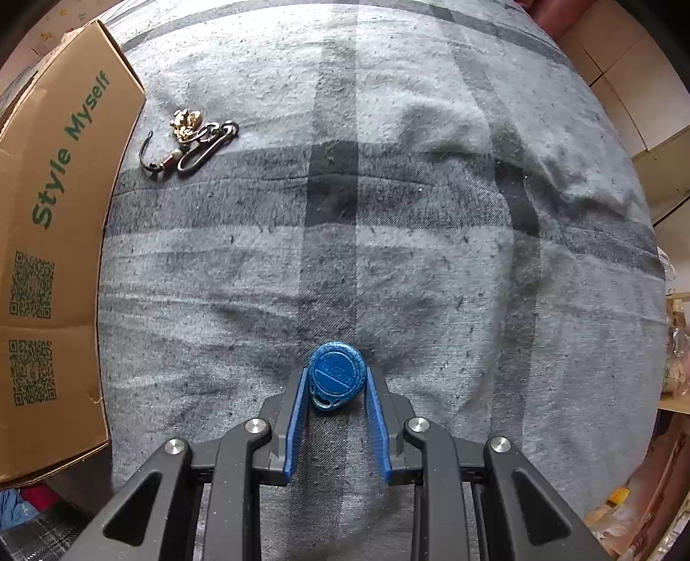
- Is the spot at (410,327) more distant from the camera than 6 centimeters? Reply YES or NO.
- YES
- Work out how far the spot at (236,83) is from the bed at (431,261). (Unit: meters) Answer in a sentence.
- The spot at (236,83) and the bed at (431,261) sit about 0.196 meters from each other.
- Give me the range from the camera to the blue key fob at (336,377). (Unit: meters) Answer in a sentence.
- The blue key fob at (336,377) has a depth from the camera of 0.110 meters.
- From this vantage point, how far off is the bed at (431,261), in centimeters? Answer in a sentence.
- Relative to the camera, the bed at (431,261) sits at a depth of 13.5 centimeters.
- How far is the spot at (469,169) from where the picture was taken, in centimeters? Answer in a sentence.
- The estimated depth of the spot at (469,169) from the camera is 14.5 centimeters.
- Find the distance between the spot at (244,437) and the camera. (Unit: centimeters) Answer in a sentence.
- From the lens, the spot at (244,437) is about 6.6 centimeters away.
